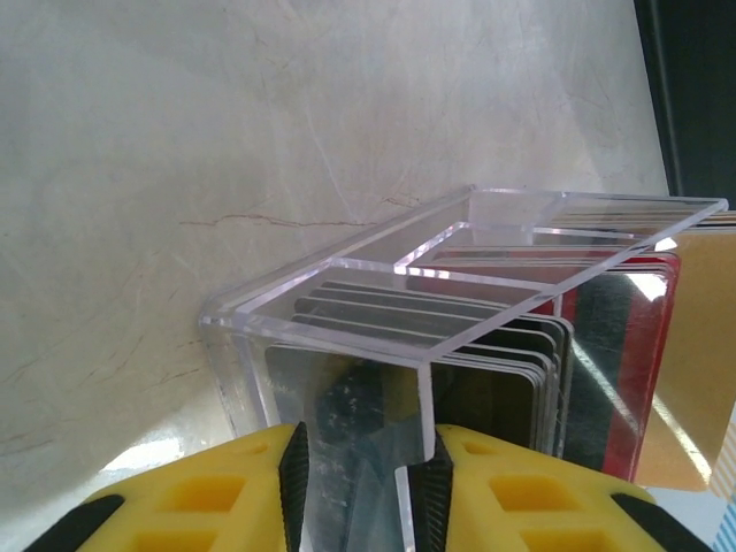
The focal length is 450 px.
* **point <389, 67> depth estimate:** 11.1 cm
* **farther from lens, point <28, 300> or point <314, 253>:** point <314, 253>
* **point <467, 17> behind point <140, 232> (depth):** 4.4 cm
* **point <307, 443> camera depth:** 9.3 cm
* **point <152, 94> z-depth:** 7.7 cm
